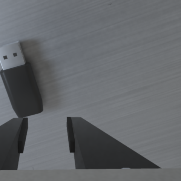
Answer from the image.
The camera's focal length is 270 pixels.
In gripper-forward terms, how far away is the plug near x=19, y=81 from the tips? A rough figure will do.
Roughly 3cm.
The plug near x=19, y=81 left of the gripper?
Yes
